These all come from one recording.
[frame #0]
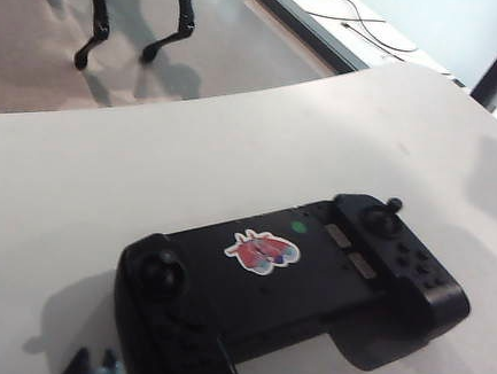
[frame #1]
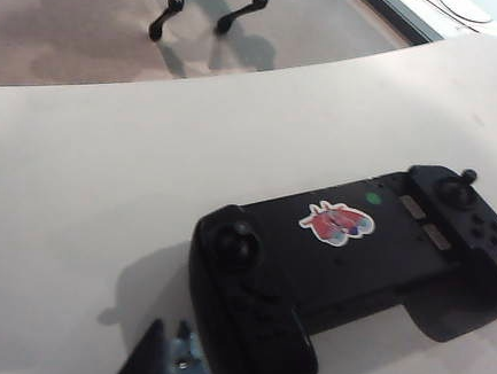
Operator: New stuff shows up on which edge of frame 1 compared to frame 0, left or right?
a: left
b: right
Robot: a
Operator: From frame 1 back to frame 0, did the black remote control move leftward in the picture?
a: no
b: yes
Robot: b
